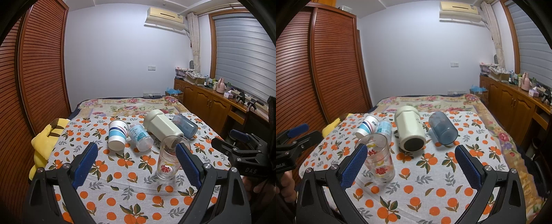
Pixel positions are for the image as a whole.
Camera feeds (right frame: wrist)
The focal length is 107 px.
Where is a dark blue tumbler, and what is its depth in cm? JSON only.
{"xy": [442, 130], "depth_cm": 28.2}
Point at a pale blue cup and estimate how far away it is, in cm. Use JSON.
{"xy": [384, 128], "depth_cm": 31.8}
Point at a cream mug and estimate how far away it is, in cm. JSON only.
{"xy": [409, 131], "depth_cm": 26.7}
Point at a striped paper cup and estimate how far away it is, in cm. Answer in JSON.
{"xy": [366, 126], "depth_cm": 33.7}
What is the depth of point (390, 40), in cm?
180.5
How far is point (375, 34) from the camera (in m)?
1.754
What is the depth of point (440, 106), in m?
1.176
